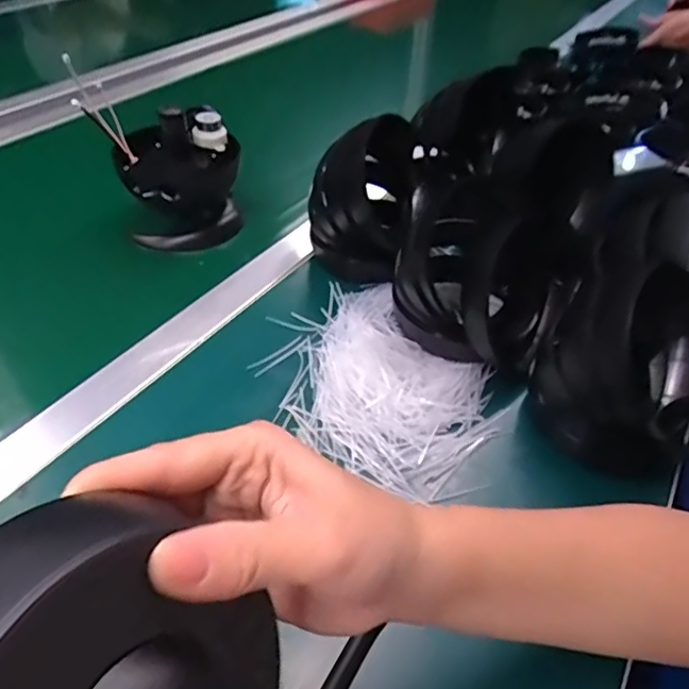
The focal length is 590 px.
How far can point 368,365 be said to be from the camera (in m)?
0.445

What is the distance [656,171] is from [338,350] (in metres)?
0.438

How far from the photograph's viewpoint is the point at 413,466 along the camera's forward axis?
1.274 feet

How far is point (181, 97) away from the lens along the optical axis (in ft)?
4.894

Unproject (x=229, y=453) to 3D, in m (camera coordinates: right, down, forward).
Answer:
(-0.037, 0.035, 0.190)

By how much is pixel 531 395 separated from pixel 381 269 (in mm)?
173

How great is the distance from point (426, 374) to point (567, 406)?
0.340 ft

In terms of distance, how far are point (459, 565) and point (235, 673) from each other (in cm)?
8.3

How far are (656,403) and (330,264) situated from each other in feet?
0.962

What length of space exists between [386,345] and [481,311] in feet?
0.286

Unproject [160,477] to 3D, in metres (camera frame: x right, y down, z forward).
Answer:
(-0.056, 0.040, 0.178)

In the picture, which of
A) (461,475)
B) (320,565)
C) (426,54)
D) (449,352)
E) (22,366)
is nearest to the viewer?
(320,565)

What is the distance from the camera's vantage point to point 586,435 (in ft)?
1.250

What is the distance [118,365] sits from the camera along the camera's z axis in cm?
45.9

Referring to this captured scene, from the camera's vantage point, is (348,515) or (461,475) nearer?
(348,515)

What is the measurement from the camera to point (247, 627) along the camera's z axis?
0.179 meters

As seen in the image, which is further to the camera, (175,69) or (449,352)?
(175,69)

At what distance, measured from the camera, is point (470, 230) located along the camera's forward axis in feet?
1.636

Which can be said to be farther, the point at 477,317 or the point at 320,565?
the point at 477,317

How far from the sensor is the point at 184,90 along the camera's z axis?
1.486 metres

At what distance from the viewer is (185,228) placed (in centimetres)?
57.8

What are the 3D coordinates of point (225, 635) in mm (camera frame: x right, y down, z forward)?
(-34, 84, 171)

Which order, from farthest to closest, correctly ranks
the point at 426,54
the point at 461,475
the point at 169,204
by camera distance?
the point at 426,54, the point at 169,204, the point at 461,475
